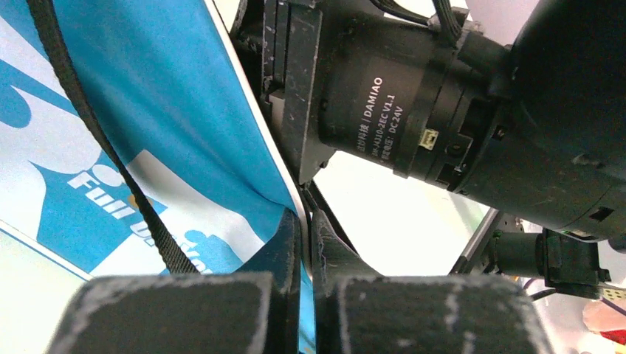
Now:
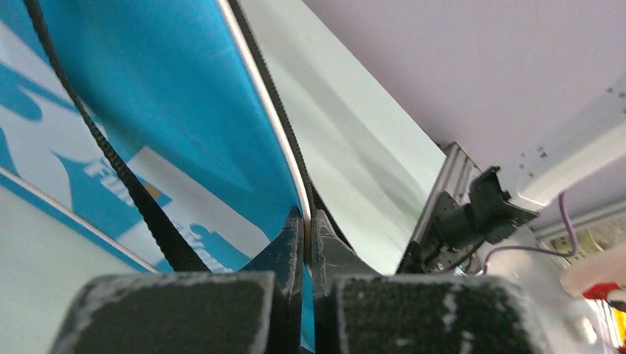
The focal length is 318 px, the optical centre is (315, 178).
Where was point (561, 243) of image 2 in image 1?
hidden
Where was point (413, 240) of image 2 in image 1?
[463, 255]
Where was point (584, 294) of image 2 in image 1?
[601, 332]
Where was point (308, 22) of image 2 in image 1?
out of view
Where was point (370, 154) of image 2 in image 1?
hidden
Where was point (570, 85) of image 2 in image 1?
out of view
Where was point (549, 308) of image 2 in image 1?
[563, 340]
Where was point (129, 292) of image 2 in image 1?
on the gripper
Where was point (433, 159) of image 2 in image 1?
hidden
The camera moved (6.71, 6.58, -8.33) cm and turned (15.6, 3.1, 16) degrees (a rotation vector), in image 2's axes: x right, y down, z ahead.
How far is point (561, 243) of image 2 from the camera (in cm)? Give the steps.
In image 1: hidden, so can't triangulate
Estimated depth ≈ 74.2 cm
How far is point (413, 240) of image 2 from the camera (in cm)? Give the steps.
In image 1: (463, 255)
Lens distortion: small
Corrected for the turn = (463, 255) rotated by (-15.6, -3.1, -16) degrees = (484, 304)
Disparity in x = 484 − 413 = 71 px
Pixels from centre = 484 − 315 = 169 px
Depth = (focal length × move right − pixels from centre × move ahead) ÷ disparity = (318 × 6.71 − 169 × (-8.33)) ÷ 71 = (2133.78 − (-1407.77)) ÷ 71 = 3541.55 ÷ 71 = 49.9 cm
